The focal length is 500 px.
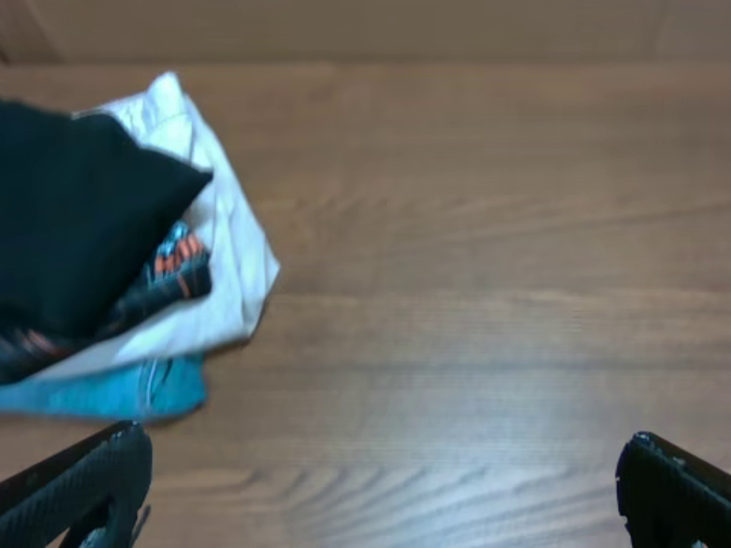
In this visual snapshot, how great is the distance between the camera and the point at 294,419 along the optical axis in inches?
16.37

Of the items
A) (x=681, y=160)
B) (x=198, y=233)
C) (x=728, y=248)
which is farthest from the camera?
(x=681, y=160)

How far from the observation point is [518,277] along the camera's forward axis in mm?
482

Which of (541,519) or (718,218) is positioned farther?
(718,218)

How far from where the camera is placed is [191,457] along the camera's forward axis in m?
0.402

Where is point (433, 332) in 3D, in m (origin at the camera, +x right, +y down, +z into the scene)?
(0.063, 0.054, 0.454)

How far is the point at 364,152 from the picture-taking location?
0.585m

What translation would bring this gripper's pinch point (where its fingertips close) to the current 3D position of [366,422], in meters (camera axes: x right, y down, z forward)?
(-0.002, 0.090, 0.317)

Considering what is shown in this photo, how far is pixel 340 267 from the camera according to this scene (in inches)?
19.56

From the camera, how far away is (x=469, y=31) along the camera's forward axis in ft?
2.107

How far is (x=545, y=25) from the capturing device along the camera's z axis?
0.630 meters

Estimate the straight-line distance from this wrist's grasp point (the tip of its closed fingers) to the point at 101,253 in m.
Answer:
0.327

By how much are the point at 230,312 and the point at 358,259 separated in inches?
5.52

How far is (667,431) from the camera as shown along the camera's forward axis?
1.300 ft

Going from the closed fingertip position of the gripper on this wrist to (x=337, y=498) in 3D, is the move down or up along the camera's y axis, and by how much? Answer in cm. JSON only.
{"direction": "down", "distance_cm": 13.9}

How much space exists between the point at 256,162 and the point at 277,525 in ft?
1.269

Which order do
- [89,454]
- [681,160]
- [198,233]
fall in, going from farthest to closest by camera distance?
[681,160], [198,233], [89,454]

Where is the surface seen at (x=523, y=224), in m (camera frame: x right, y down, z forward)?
(0.168, -0.052, 0.518)

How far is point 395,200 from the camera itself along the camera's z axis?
543mm

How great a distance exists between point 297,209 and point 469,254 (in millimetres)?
191

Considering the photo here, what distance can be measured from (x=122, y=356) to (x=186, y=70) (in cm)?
44.8

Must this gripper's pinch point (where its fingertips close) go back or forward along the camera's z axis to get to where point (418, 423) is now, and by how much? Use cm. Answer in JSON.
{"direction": "forward", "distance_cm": 31.4}

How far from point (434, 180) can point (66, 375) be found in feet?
1.302

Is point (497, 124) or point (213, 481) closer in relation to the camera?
point (213, 481)

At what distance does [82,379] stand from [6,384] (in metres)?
0.049

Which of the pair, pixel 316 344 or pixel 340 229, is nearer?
pixel 316 344

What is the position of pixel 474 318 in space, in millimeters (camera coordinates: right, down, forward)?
(103, 42, 460)
